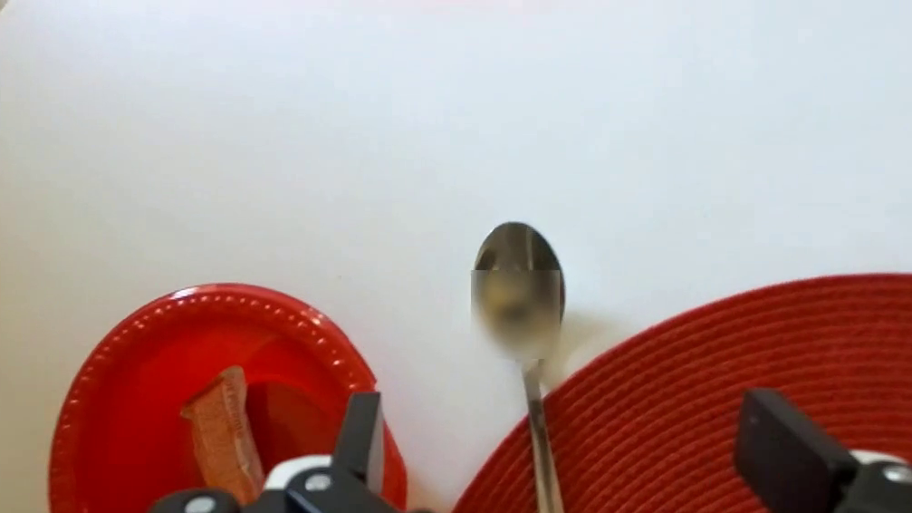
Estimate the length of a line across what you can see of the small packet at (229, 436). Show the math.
Actual span ≈ 2.5 cm
Edge pixels: (193, 443), (251, 432)
Apparent span = √((251 - 193)² + (443 - 432)²) = 59 px
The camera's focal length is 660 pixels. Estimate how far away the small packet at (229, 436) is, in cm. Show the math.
Depth = focal length · actual span / apparent span = 660 · 2.5 / 59 = 28.0 cm
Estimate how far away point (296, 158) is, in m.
0.306
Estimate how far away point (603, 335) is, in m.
0.270
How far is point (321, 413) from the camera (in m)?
0.293
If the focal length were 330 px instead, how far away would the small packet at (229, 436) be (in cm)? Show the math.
Depth = focal length · actual span / apparent span = 330 · 2.5 / 59 = 14.0 cm
